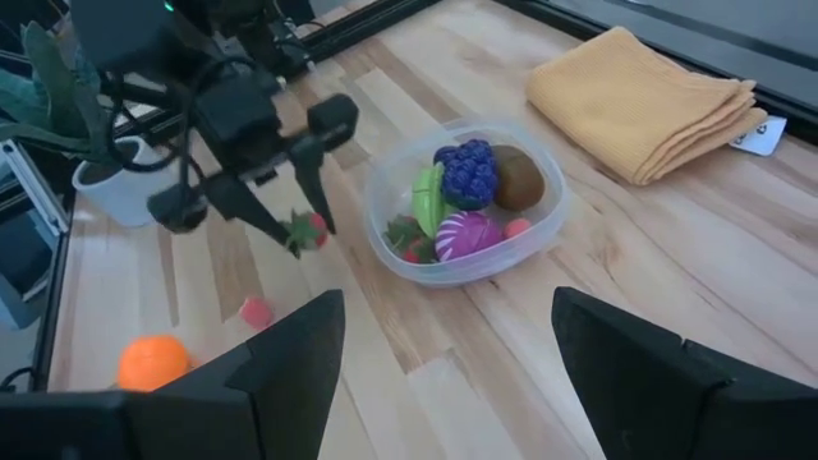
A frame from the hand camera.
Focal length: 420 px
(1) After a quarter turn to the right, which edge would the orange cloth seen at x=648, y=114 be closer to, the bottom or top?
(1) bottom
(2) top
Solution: 1
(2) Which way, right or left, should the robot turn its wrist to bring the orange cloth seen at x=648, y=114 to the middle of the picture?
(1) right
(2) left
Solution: 1
